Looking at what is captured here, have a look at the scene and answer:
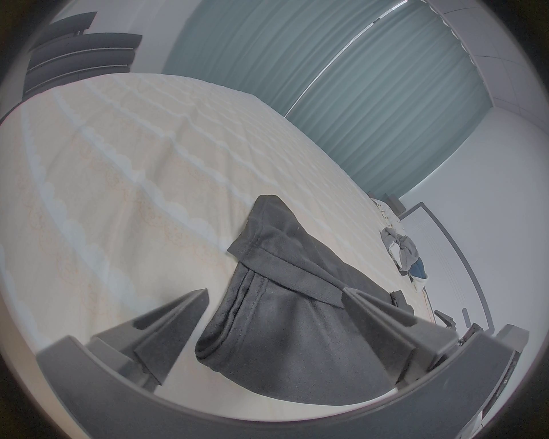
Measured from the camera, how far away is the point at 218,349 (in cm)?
7.2

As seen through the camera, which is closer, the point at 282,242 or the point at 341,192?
the point at 282,242

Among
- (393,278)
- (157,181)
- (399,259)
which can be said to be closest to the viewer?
(157,181)

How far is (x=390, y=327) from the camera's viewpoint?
47 millimetres

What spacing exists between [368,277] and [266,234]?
246 millimetres

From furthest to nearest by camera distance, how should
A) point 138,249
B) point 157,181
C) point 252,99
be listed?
point 252,99
point 157,181
point 138,249

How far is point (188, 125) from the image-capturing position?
0.661 feet

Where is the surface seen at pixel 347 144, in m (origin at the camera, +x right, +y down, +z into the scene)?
(0.777, -0.794, 1.368)

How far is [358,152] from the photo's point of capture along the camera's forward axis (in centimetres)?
139.5

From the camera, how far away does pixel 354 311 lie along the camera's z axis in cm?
7.5

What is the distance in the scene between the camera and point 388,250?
556 mm

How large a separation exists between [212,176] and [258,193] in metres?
0.068

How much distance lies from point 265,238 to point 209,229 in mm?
54

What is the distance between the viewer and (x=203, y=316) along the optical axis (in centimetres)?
8.7

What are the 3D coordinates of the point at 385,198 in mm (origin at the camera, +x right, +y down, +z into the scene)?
(1484, -289, 1677)

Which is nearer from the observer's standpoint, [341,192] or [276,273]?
[276,273]

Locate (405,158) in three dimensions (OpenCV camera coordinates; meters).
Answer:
(1.502, -0.706, 1.271)

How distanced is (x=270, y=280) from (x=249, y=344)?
58 mm

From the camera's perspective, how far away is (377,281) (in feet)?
0.984

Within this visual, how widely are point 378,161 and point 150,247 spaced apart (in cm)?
194.3

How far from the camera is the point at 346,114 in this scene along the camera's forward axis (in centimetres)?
117.5

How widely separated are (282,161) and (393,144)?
168.0 centimetres

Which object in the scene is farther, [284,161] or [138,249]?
[284,161]
